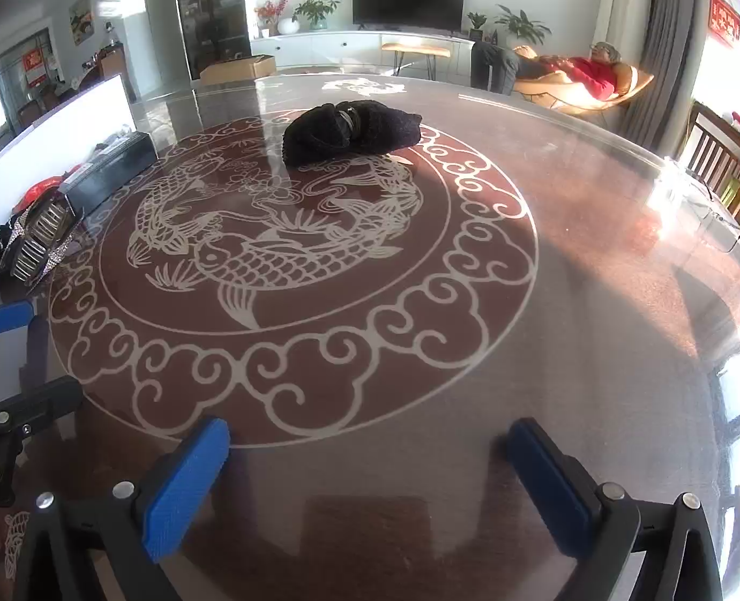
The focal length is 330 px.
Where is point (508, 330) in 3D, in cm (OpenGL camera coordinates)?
(6.2, -1.3, -13.8)

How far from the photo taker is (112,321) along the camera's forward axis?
0.455 feet

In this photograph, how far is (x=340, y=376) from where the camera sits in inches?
4.90

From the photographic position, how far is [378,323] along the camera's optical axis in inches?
5.51

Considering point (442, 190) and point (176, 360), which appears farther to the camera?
point (442, 190)

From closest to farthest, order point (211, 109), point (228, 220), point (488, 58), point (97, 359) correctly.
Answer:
point (97, 359) < point (228, 220) < point (211, 109) < point (488, 58)

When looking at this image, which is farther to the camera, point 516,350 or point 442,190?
point 442,190

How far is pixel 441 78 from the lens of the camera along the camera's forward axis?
208.7 centimetres

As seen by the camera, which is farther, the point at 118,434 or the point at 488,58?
the point at 488,58

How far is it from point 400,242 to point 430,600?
0.161m

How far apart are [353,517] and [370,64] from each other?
2.893 m

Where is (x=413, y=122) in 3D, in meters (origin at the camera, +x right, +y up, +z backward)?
(0.033, 0.133, -0.220)

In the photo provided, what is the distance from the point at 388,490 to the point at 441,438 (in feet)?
0.088

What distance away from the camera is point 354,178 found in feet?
0.699

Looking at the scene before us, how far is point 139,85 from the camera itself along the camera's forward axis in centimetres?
267.0

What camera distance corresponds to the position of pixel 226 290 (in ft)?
0.495

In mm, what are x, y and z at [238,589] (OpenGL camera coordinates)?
(-44, -96, -72)

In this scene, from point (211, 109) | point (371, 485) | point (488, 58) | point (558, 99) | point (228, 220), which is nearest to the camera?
point (371, 485)

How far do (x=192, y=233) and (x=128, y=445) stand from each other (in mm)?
129

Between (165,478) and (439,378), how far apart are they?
0.332ft

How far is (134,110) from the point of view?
46.1cm

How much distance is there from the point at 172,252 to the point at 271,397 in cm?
11.6

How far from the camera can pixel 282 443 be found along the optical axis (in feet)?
0.352
